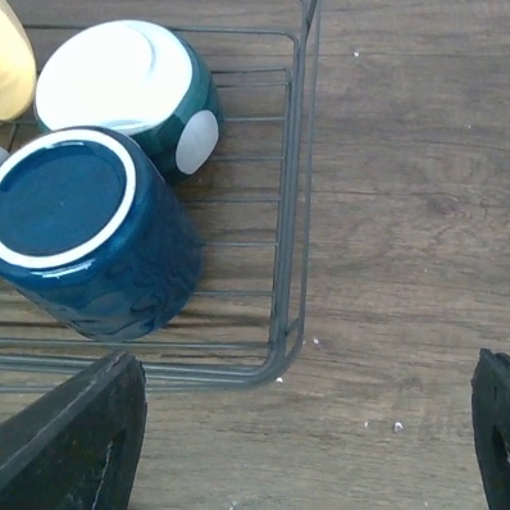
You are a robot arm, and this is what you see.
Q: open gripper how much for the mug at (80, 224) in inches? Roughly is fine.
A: Probably around 3in.
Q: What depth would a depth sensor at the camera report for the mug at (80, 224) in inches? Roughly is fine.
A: The depth is 8in.
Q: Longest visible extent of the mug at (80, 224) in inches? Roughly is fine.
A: Around 4in long.
